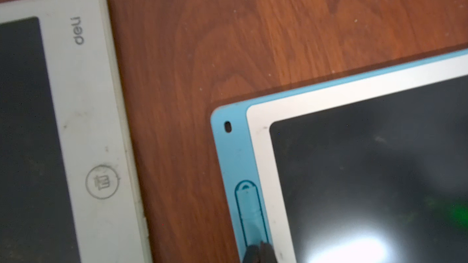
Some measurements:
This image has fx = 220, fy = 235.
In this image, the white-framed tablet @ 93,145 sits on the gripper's left.
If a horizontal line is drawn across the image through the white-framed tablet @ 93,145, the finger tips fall below it.
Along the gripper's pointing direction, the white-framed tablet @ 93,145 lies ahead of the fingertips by 18 millimetres.
